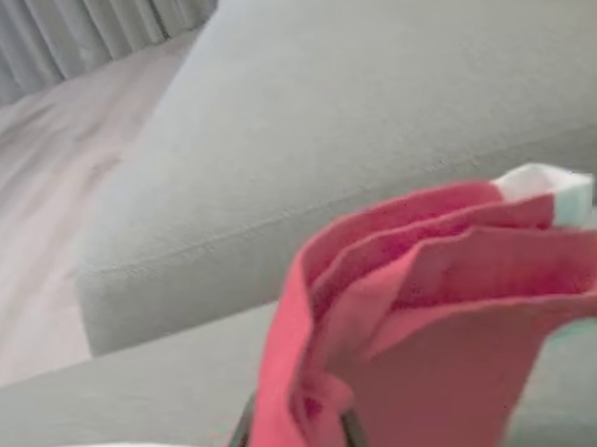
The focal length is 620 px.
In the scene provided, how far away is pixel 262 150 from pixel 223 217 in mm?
75

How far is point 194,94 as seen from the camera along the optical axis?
0.75m

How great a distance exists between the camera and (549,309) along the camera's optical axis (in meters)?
0.13

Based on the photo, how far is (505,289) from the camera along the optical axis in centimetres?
13.5

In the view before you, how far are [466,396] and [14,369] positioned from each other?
1.13m

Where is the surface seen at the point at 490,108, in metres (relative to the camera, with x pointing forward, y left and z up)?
(0.477, -0.139, 0.081)

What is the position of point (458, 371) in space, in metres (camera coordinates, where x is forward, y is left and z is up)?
(0.127, -0.034, -0.031)

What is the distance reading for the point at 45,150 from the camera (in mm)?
2388

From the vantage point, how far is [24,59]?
3514 mm

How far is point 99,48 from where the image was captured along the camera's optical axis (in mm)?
3495

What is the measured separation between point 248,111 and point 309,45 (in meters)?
0.14

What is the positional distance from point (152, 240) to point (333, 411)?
0.44 m

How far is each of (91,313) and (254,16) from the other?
1.987 ft

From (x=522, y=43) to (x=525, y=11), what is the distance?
8.0cm

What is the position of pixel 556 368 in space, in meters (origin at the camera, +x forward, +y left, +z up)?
(0.201, -0.085, -0.047)

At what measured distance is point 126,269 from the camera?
509 mm

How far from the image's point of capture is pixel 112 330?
0.51 metres

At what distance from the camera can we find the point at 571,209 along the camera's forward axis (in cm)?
13.7
